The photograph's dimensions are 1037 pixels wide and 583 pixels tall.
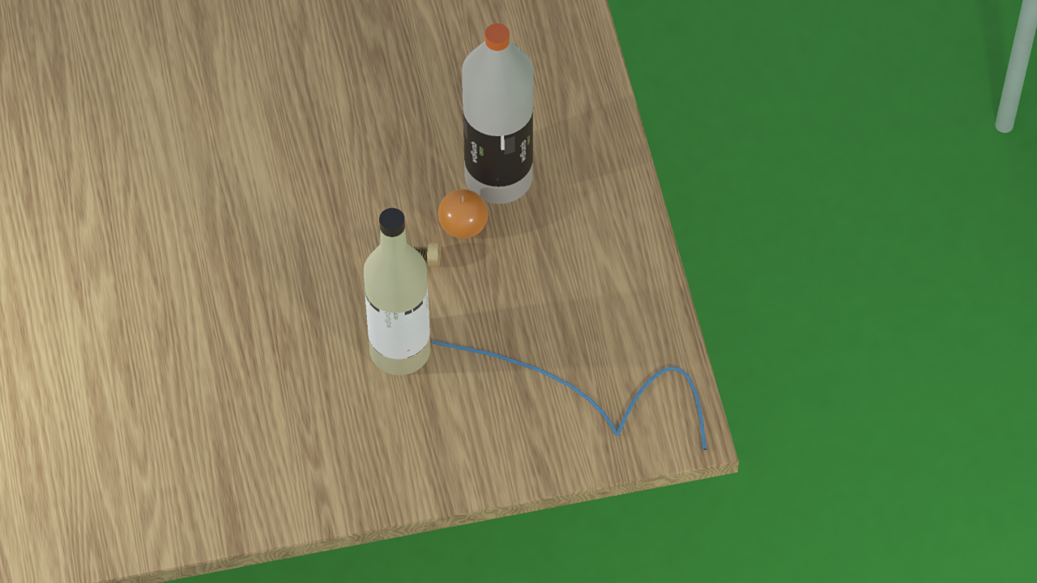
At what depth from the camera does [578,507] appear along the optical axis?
4.60 metres

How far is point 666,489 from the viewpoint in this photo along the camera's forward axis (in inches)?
181.63

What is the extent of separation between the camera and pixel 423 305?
3870mm

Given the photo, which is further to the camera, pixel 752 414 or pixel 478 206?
pixel 752 414

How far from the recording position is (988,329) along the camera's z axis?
15.597 ft

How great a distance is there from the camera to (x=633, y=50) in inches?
197.65

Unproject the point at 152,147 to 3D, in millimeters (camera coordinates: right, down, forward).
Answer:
(-475, -187, 4155)

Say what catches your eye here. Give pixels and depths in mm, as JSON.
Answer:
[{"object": "bottle", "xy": [397, 300], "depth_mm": 3823}]

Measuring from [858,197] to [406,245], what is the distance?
127.4 centimetres

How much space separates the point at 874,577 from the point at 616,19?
1042 millimetres

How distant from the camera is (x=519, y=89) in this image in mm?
3914

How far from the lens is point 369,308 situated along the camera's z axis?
3.88 meters

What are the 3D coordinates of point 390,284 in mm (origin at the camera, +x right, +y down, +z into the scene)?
(-152, -8, 3807)

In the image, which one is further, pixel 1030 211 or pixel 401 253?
pixel 1030 211

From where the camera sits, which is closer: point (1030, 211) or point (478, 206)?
point (478, 206)

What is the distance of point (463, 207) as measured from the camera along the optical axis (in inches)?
158.98

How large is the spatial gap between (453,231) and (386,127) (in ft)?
0.67

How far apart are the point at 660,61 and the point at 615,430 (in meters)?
1.21
